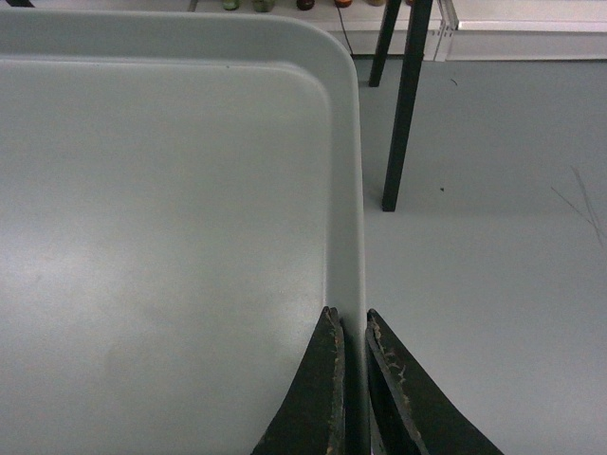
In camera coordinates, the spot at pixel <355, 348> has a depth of 0.091 m.
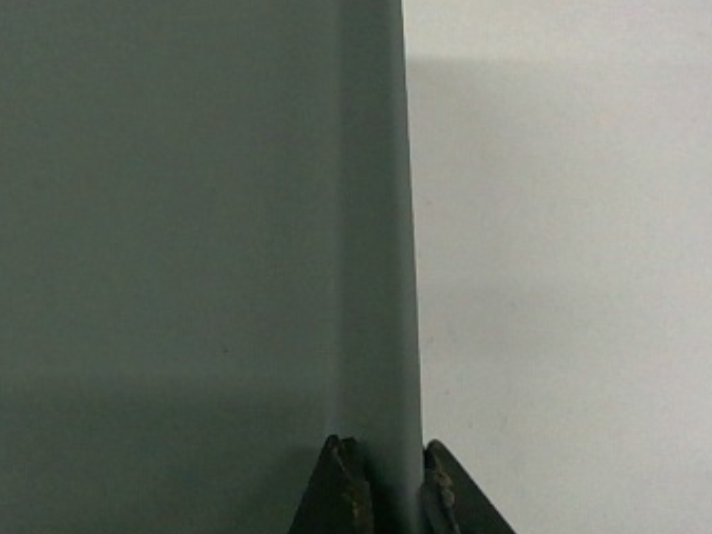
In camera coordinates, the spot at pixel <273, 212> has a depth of 0.124 m.
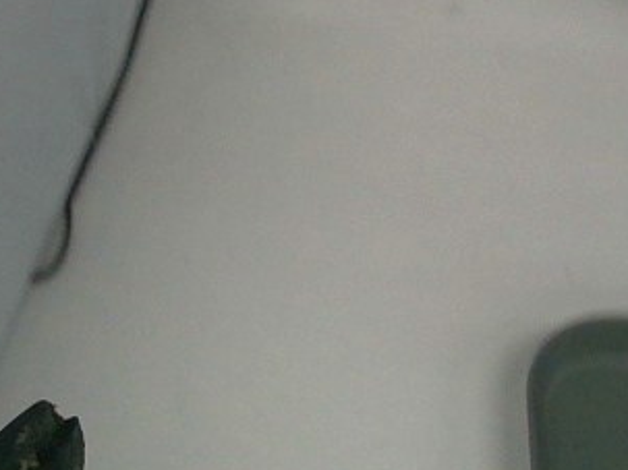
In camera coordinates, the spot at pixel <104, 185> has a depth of 0.372 m.
